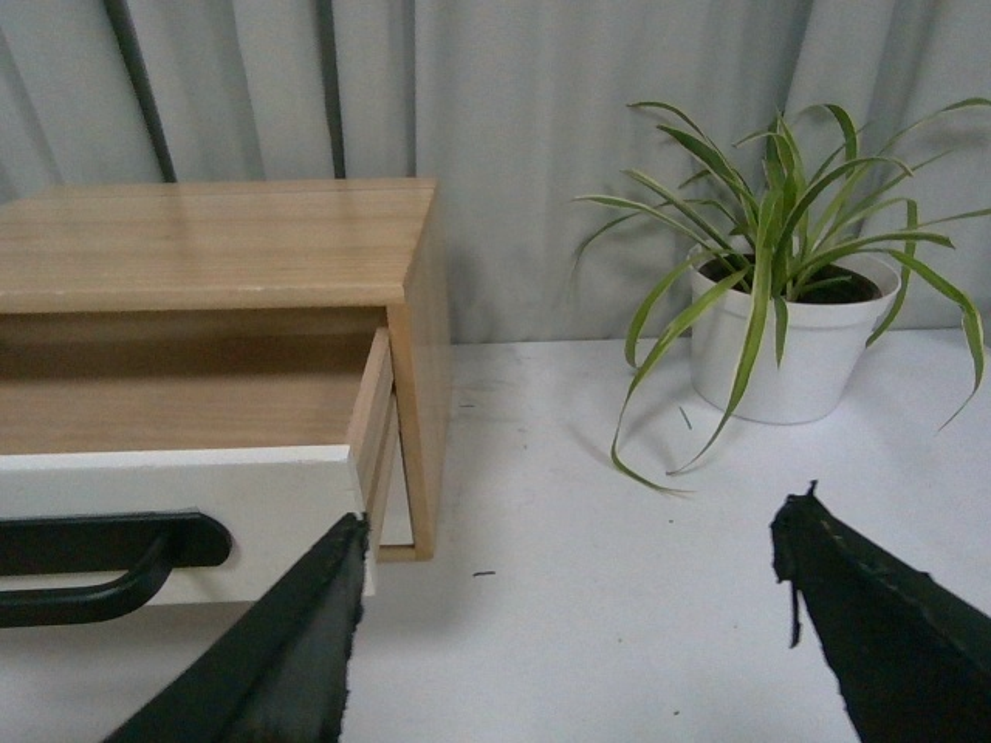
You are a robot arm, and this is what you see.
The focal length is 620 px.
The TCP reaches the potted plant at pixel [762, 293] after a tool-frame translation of 19.6 cm to the right, 11.0 cm down and 36.7 cm forward.
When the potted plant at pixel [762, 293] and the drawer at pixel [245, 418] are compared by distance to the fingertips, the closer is the drawer.
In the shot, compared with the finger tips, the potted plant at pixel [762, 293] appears higher.
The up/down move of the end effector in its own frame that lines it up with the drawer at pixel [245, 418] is 13.2 cm down.
